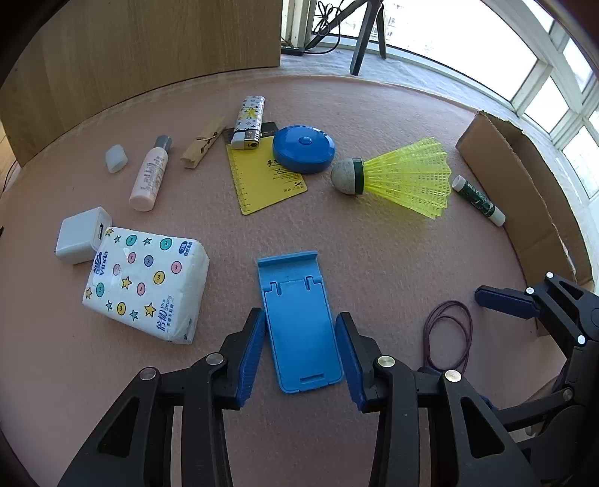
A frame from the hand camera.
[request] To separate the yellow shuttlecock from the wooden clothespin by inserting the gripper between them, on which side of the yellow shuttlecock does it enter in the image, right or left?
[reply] left
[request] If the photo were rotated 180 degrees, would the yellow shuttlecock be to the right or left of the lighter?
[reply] left
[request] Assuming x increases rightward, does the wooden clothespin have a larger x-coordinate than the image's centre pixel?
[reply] no
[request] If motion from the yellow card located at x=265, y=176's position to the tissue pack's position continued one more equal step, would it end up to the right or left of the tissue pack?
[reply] left
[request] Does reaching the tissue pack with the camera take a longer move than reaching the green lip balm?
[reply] no
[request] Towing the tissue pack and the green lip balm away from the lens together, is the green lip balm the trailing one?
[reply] no
